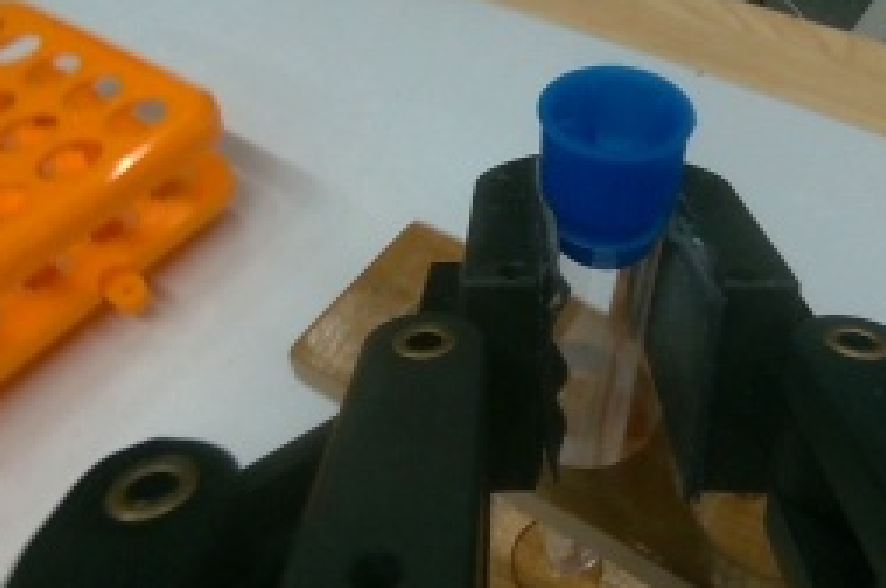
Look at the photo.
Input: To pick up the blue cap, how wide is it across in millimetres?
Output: 13
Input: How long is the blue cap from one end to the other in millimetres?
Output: 19
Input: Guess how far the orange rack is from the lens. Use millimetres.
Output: 211
